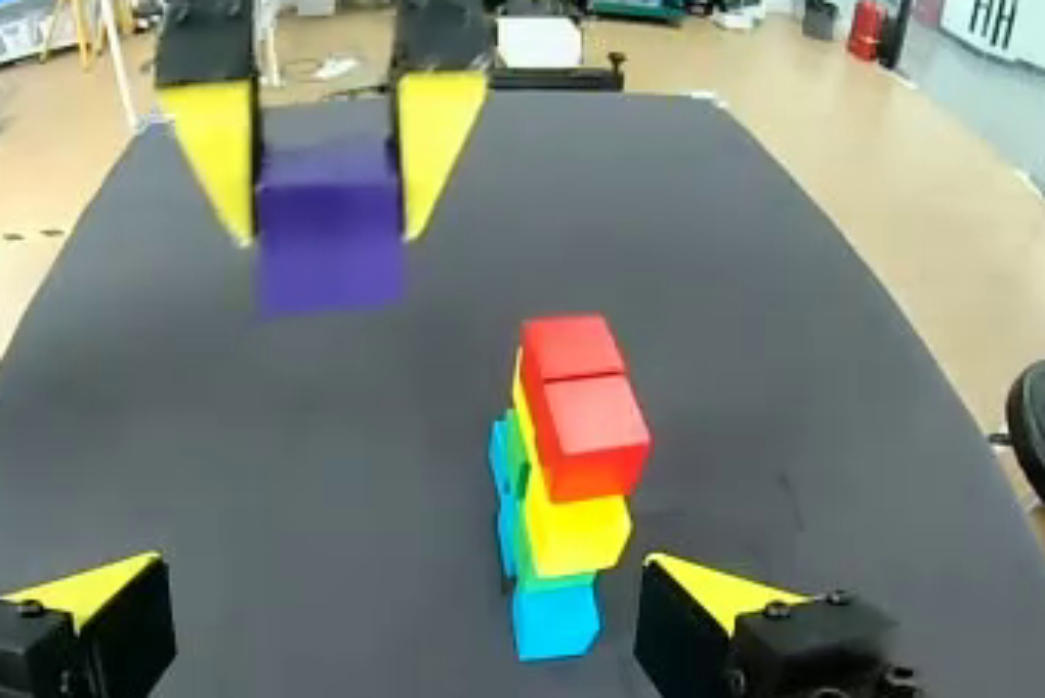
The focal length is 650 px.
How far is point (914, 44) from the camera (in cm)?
323.5
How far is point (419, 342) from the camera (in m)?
0.40
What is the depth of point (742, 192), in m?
0.54
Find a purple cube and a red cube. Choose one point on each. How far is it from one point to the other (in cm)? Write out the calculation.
Purple cube: pixel (330, 198), depth ~ 13.5 cm
Red cube: pixel (588, 422), depth ~ 20.3 cm
Offset across the image ~ 9.2 cm
Depth offset = 20.3 - 13.5 = 6.8 cm
Distance = sqrt(offset across the image**2 + depth offset**2) = sqrt(9.2**2 + 6.8**2) = 11.4 cm
